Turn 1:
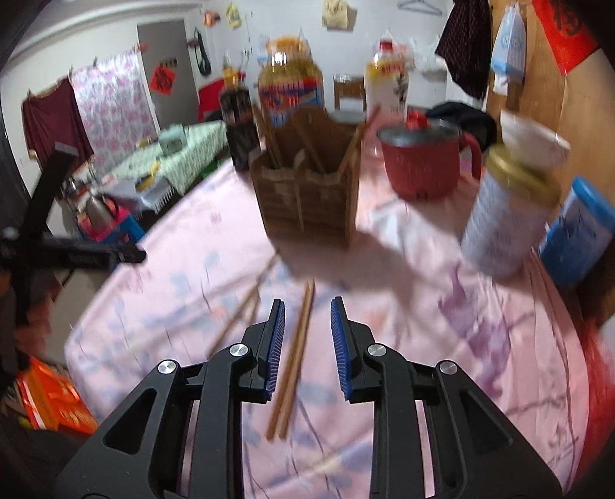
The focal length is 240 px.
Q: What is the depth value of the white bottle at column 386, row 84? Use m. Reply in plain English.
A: Around 0.403 m.
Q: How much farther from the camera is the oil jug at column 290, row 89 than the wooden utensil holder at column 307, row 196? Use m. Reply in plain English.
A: Looks like 0.152 m.
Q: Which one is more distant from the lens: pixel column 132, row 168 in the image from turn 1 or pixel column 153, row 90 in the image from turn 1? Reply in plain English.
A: Pixel column 153, row 90 in the image from turn 1 is deeper.
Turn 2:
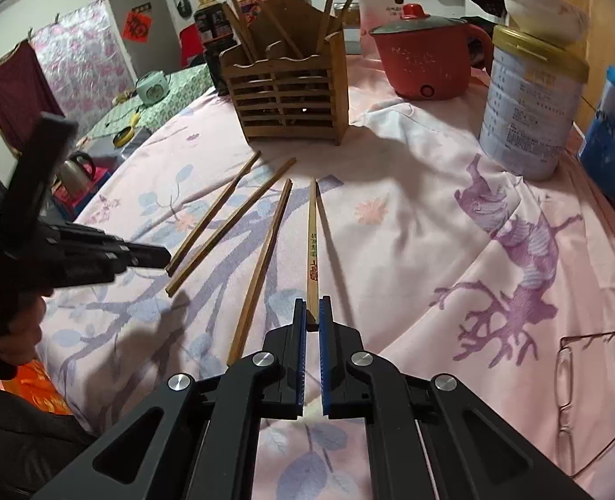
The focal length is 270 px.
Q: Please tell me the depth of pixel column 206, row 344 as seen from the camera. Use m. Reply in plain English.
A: 0.195 m.
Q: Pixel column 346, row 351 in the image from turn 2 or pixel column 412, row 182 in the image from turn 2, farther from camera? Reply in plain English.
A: The more distant is pixel column 412, row 182 in the image from turn 2.
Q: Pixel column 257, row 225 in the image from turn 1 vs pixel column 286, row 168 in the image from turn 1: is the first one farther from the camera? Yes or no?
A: yes
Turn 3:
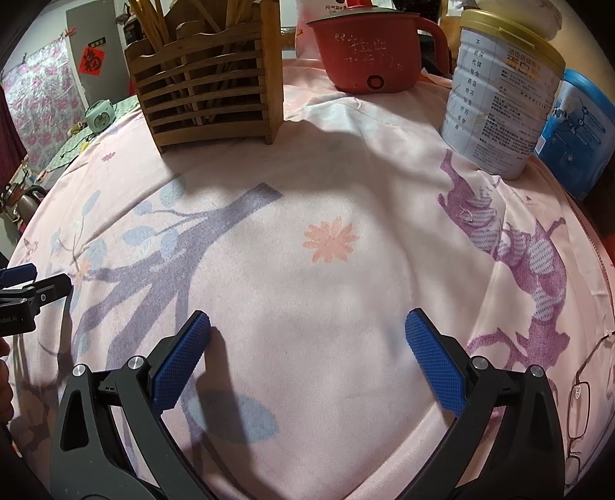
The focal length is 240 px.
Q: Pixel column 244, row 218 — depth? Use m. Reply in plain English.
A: About 0.153 m from the camera.
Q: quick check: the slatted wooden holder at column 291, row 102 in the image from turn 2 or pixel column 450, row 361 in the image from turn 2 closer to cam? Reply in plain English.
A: Pixel column 450, row 361 in the image from turn 2 is nearer.
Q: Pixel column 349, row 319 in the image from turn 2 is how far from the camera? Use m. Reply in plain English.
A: About 0.191 m.
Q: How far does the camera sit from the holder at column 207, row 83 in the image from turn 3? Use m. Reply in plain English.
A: Close to 0.154 m.
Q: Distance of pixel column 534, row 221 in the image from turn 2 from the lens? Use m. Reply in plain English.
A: It's about 0.200 m away.
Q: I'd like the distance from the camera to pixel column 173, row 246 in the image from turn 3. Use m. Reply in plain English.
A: I'd estimate 0.140 m.
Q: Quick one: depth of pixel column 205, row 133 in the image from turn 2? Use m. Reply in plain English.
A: Roughly 0.408 m from the viewpoint.
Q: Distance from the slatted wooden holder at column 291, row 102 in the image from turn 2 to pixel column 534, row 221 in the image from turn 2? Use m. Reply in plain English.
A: Approximately 0.305 m.
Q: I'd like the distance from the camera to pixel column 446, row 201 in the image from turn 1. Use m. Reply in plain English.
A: Estimated at 0.402 m.
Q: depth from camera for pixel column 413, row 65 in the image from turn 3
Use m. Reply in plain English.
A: Pixel column 413, row 65 in the image from turn 3 sits about 0.236 m away.
